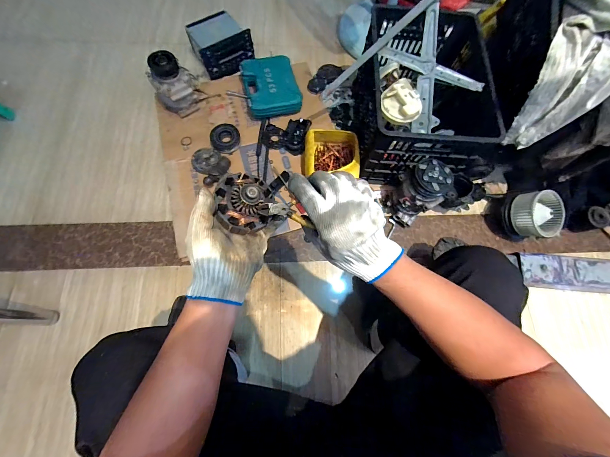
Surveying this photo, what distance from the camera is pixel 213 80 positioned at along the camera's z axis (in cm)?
105.6

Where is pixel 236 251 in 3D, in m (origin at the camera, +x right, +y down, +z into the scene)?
(-0.085, 0.028, 0.316)

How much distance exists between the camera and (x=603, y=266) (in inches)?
30.59

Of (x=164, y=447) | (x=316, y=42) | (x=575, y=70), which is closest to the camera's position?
(x=164, y=447)

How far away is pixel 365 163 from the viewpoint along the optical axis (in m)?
0.864

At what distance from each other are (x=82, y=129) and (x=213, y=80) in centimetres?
54.4

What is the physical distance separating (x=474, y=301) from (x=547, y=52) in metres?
0.670

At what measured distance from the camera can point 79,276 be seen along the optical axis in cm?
79.0

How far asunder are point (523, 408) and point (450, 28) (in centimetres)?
113.1

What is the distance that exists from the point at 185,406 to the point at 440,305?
0.994 ft

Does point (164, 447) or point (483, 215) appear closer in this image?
point (164, 447)

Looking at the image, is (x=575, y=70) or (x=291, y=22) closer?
(x=575, y=70)

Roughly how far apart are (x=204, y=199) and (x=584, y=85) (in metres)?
0.852

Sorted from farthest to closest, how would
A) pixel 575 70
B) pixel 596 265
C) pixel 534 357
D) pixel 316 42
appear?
pixel 316 42, pixel 596 265, pixel 575 70, pixel 534 357

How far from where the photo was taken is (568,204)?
2.942 ft

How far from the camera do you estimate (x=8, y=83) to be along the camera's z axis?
3.699 ft

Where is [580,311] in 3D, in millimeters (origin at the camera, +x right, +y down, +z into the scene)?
(927, 281, 863)

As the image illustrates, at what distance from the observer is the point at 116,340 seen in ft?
1.177

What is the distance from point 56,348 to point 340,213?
0.918 m

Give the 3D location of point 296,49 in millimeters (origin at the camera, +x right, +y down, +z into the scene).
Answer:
(-40, -805, 1150)

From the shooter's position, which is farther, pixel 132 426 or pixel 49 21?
pixel 49 21

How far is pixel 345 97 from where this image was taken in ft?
3.423

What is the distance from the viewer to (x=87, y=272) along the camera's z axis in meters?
0.796
